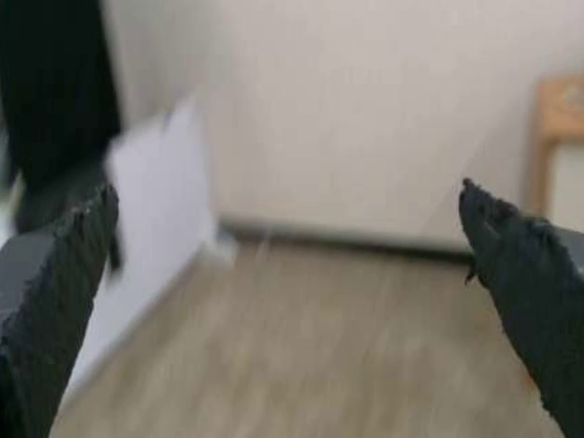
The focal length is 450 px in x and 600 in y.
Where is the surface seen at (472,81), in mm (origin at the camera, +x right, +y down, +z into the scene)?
(443, -255, 1141)

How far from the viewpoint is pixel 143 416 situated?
3.348ft

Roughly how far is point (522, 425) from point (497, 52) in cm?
62.9

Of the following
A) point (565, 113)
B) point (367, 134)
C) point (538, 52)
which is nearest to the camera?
point (565, 113)

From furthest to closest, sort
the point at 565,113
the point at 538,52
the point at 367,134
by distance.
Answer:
the point at 367,134, the point at 538,52, the point at 565,113

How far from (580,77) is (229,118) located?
92.9 centimetres

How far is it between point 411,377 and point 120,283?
2.533ft

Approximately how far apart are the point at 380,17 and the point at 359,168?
0.325 m

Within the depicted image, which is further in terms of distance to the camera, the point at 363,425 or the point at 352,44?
the point at 352,44

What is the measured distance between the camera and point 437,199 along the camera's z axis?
1282 millimetres

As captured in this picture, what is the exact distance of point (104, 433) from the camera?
99.3 cm

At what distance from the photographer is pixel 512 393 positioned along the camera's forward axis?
97.6 cm

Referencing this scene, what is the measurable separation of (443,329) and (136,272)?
833 mm

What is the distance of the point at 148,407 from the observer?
1043 mm

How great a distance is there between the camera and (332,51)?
1.244 m

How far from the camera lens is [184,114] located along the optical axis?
1.412 m

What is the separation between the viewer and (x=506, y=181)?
3.927 feet

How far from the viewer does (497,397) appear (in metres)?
0.971

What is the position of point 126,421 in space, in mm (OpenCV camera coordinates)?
(-384, 353, 1010)

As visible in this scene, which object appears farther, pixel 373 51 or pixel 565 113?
pixel 373 51

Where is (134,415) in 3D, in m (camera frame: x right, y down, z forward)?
(-0.373, 0.347, 1.027)

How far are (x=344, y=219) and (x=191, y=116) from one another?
0.557m
